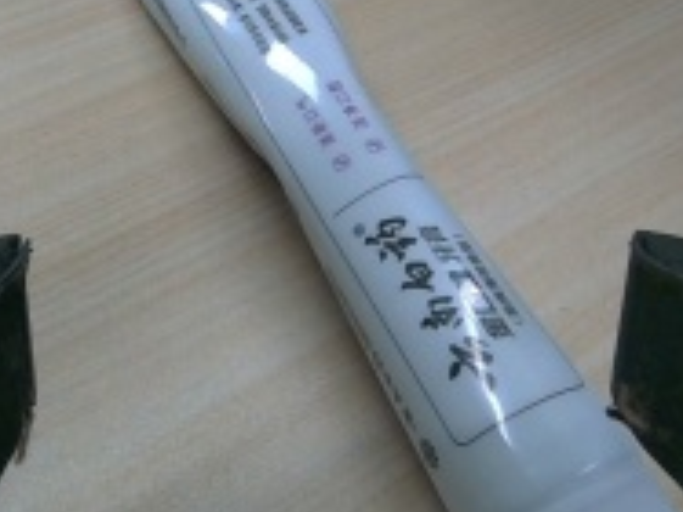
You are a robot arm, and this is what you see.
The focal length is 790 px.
At what distance from the camera does the spot at (673, 400) appear?
1. 21.4 cm
2. 9.1 cm
3. 33.0 cm
4. 13.9 cm

2

Guess how far the tube at (367, 235) is from the lens.
1. 13.4 cm
2. 8.1 cm
3. 4.9 cm
4. 3.0 cm

1

Is the spot at (133, 294) more distant from the camera than 9 cm?
1. Yes
2. No

1

